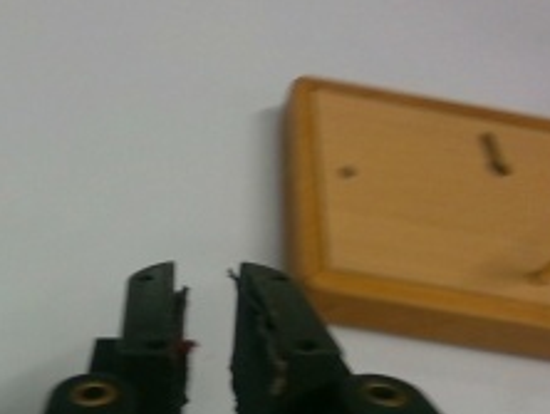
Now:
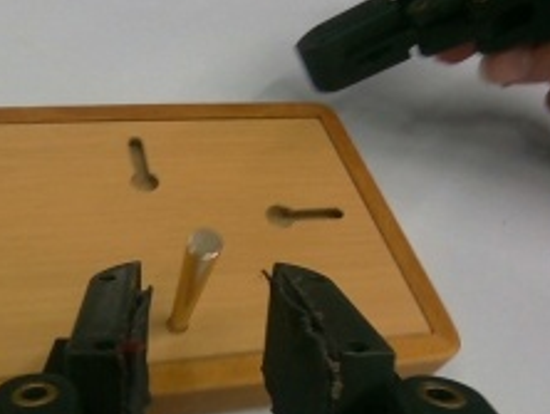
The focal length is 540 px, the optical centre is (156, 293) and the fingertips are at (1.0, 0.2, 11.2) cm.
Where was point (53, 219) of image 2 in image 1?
[430, 180]
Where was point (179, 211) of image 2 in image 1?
[529, 197]
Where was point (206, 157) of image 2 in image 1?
[548, 160]
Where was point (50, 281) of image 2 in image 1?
[436, 224]
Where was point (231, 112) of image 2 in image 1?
out of view
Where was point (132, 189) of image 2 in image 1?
[488, 172]
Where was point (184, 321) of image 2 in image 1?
[549, 277]
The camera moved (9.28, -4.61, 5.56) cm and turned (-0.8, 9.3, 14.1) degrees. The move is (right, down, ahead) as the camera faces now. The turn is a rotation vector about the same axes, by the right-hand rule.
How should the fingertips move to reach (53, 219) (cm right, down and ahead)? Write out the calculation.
In image 1: (430, 180)
Lens distortion: small
Without the rotation = (430, 180) rotated by (0.8, -9.3, -14.1) degrees = (295, 130)
Disparity in x = 295 - 53 = 242 px
Pixels from centre = 295 - 156 = 139 px
Depth = (focal length × move right - pixels from centre × move ahead) / disparity = (540 × 9.28 - 139 × 5.56) / 242 = (5011.2 - 772.84) / 242 = 4238.36 / 242 = 17.5 cm
Right of the camera = (x - centre x) × depth / focal length = (53 - 156) × 17.5 / 540 = -3.3 cm
Down from the camera = (y - centre y) × depth / focal length = (219 - 293) × 17.5 / 540 = -2.4 cm
From the fingertips = (right, down, depth) - fingertips = (-3.3, -2.4, 17.5) - (1.0, 0.2, 11.2) = (-4.3, -2.6, 6.3) cm
Is that point where the fingertips would close? no
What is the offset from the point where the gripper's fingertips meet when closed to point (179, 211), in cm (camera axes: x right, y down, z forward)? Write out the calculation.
In image 1: (529, 197)
Lens distortion: small
Without the rotation = (529, 197) rotated by (0.8, -9.3, -14.1) degrees = (382, 127)
Disparity in x = 382 - 179 = 203 px
Pixels from centre = 382 - 156 = 226 px
Depth = (focal length × move right - pixels from centre × move ahead) / disparity = (540 × 9.28 - 226 × 5.56) / 203 = (5011.2 - 1256.56) / 203 = 3754.64 / 203 = 18.5 cm
Right of the camera = (x - centre x) × depth / focal length = (179 - 156) × 18.5 / 540 = 0.8 cm
Down from the camera = (y - centre y) × depth / focal length = (211 - 293) × 18.5 / 540 = -2.8 cm
From the fingertips = (right, down, depth) - fingertips = (0.8, -2.8, 18.5) - (1.0, 0.2, 11.2) = (-0.2, -3.0, 7.3) cm
Is that point where the fingertips would close? no
